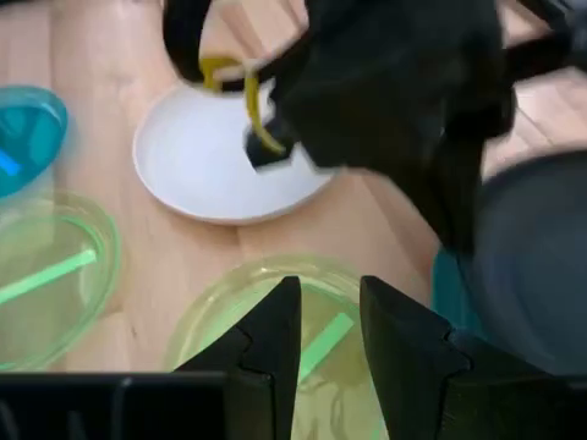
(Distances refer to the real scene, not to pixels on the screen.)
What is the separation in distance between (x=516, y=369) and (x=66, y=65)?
1.700 feet

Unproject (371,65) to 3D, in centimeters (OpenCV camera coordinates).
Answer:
(2.3, -4.6, 11.8)

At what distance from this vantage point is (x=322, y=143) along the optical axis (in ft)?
0.468

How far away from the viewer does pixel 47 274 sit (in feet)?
0.975

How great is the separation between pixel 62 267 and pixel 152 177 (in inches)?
3.80

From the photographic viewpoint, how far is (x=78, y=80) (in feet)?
1.404

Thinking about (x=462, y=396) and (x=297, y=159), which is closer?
(x=462, y=396)

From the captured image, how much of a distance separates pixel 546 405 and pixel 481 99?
0.142 m

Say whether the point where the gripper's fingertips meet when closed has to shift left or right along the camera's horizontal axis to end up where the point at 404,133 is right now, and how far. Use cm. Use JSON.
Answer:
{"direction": "right", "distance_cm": 2.5}

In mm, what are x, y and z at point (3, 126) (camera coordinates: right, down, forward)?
(-287, -92, 392)

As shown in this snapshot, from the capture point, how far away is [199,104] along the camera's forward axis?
0.385 metres

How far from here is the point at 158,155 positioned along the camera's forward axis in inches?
13.85

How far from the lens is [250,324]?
0.248 feet

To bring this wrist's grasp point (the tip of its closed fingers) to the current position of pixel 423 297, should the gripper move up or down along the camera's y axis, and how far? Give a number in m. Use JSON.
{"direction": "down", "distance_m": 0.034}

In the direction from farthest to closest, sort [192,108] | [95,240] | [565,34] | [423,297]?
[192,108] → [95,240] → [423,297] → [565,34]

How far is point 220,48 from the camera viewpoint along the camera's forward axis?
0.443 metres

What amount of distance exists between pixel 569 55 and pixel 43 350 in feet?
1.073

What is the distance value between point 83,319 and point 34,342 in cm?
3.4

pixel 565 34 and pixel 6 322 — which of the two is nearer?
pixel 565 34

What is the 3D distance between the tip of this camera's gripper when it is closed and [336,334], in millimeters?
160

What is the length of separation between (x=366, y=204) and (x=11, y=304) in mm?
272

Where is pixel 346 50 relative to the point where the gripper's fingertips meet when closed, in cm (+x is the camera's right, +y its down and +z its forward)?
(0.5, -7.3, 1.8)

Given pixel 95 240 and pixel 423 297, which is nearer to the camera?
pixel 423 297

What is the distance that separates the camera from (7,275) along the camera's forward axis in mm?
299

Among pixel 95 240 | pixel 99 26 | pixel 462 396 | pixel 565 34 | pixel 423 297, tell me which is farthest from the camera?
pixel 99 26

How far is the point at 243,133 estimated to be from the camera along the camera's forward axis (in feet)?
1.196

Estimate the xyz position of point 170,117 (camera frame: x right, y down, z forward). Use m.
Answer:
(-0.114, -0.095, 0.370)
